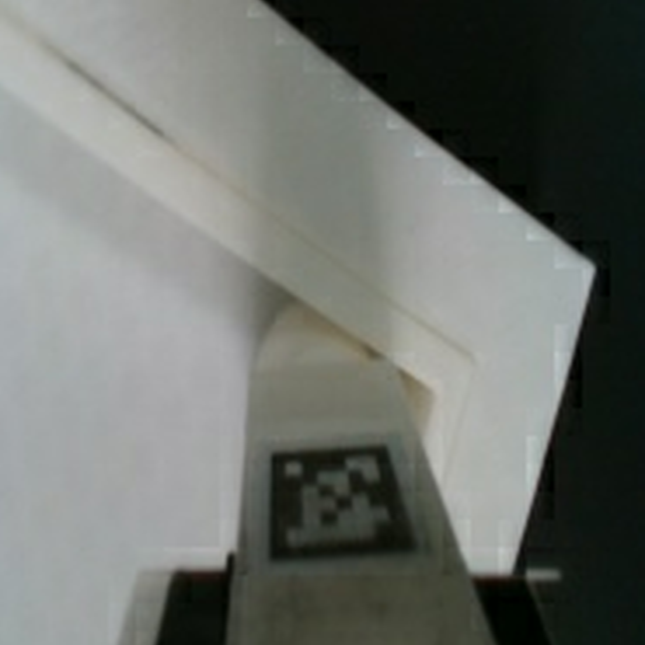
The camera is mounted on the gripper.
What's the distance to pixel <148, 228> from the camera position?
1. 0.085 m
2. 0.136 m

2.

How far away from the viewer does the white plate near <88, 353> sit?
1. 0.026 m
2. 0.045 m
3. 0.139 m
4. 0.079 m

3.

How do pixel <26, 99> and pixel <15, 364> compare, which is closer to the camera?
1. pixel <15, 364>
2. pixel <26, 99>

2.

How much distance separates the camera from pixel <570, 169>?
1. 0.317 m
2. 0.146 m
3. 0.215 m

2.

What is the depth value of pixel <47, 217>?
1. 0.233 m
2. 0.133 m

2.

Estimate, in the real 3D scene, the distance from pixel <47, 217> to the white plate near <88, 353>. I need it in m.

0.021 m

